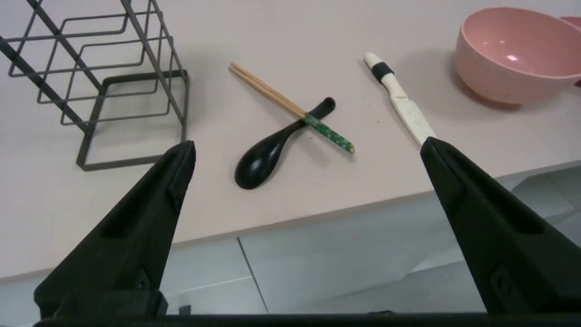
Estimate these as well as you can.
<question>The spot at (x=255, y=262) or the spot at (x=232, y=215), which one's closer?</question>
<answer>I'd say the spot at (x=232, y=215).</answer>
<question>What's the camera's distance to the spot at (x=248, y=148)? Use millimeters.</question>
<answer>343 mm, roughly.</answer>
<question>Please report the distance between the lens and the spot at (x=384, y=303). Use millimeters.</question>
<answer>932 mm, roughly.</answer>
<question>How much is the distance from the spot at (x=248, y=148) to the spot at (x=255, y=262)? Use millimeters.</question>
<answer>Around 167 mm, point to point.</answer>
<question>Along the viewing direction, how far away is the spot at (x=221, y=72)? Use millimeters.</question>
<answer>Its depth is about 432 mm.</answer>
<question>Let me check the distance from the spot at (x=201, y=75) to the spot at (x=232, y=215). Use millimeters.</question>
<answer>The distance is about 236 mm.</answer>
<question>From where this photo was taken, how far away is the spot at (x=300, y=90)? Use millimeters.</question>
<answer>It's roughly 404 mm from the lens.</answer>
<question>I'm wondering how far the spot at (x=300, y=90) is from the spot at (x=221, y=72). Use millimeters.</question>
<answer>Just about 123 mm.</answer>
